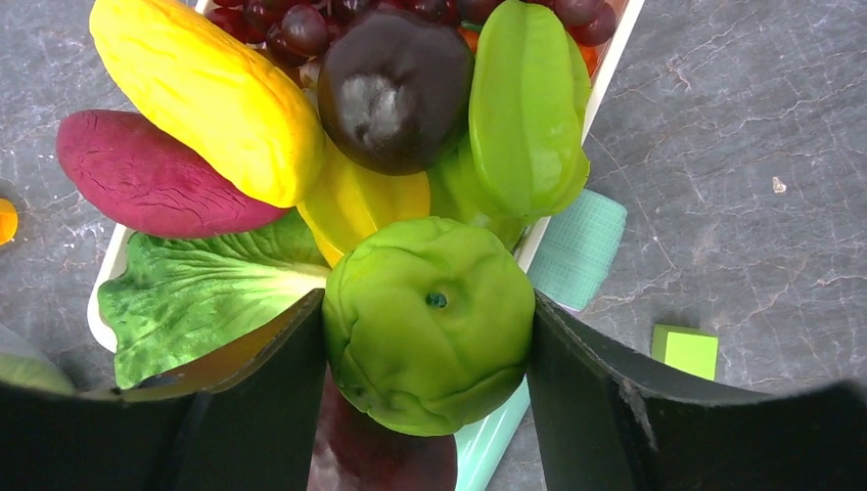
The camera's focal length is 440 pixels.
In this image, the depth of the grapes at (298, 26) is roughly 18.6 centimeters.
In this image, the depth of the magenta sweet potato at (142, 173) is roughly 18.8 centimeters.
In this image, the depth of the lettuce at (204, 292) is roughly 20.5 centimeters.
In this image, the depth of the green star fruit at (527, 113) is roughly 16.5 centimeters.
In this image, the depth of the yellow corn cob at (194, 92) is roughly 15.9 centimeters.
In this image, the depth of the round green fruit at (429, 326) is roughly 11.1 centimeters.
